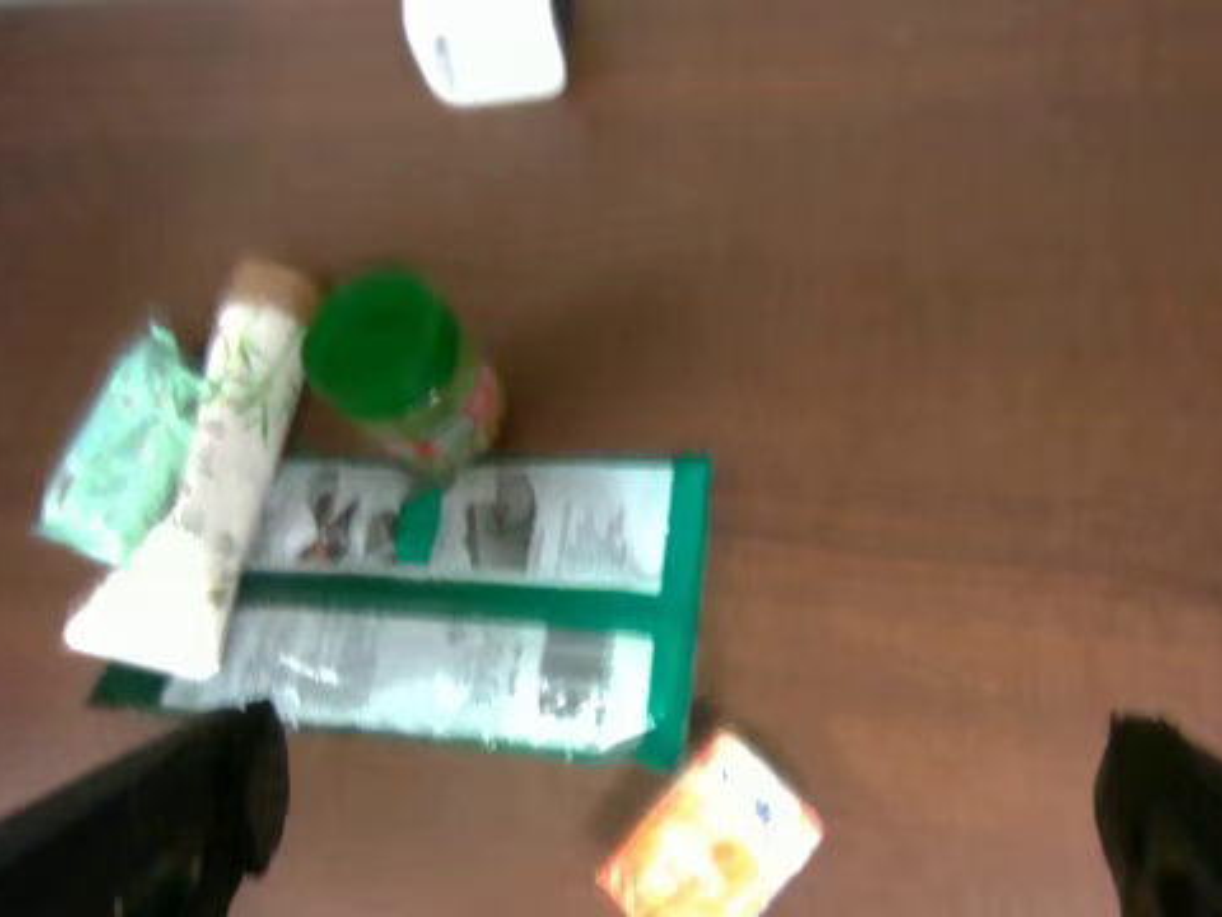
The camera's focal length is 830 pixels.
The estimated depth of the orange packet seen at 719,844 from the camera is 30 cm.
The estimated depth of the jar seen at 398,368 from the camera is 34 cm.
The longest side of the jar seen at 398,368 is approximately 10 cm.
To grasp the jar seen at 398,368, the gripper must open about 6 cm.
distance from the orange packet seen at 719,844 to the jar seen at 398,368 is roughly 23 cm
